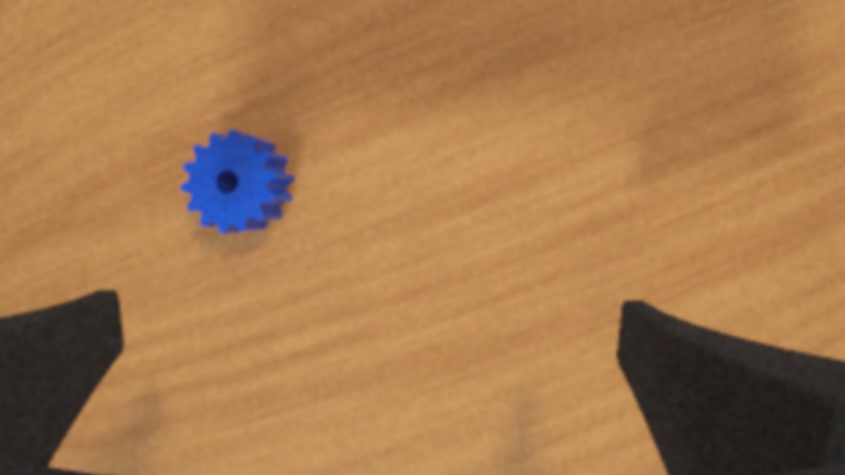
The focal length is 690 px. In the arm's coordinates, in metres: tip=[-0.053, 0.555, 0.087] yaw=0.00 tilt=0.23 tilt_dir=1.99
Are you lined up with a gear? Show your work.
Gear: at (251, 190)
Where the gripper would land: (403, 290)
Error right in the image: about -0.042 m
Error up in the image: about 0.030 m
Image right, in the arm's axes = (cos(yaw), sin(yaw)) = (cos(0.00), sin(0.00)) = (1.000, 0.000)
Image up, in the arm's axes = (-sin(yaw), cos(yaw)) = (0.000, 1.000)
Move = error right * image right + error up * image up = -0.042 * (1.000, 0.000) + 0.030 * (0.000, 1.000) = (-0.042, 0.030) m
Target = tip + move = (-0.053, 0.555) + (-0.042, 0.030) = (-0.095, 0.585) m
Distance to move = sqrt((-0.042)^2 + 0.030^2) = 0.052 m
Lined up (within 0.02 m)? 0.052 >= 0.02, so no
